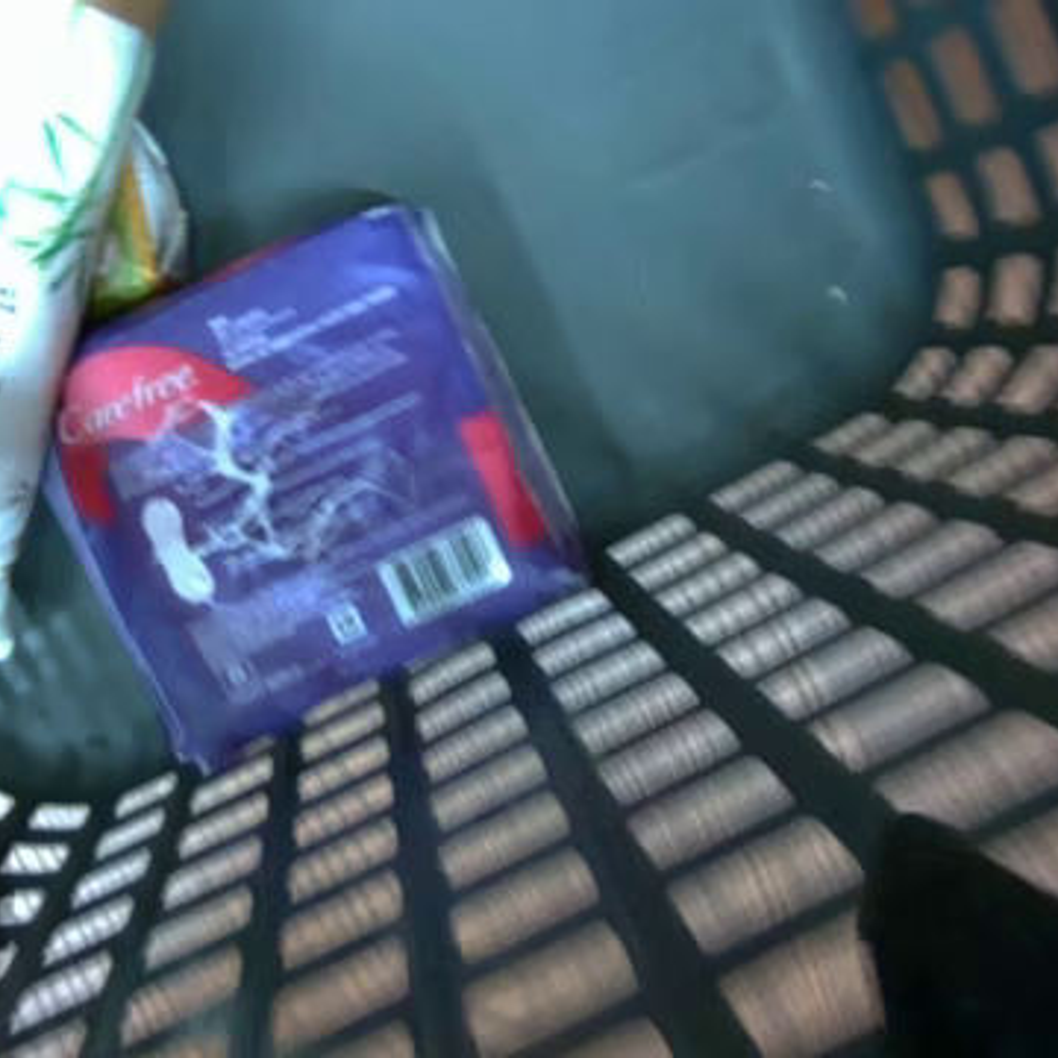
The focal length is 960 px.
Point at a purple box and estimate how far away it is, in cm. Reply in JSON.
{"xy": [307, 498], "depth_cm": 25.6}
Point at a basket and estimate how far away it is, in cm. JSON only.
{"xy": [906, 263], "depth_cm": 30.3}
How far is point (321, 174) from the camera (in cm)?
30.2
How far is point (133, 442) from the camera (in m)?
0.256
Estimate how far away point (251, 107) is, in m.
0.298
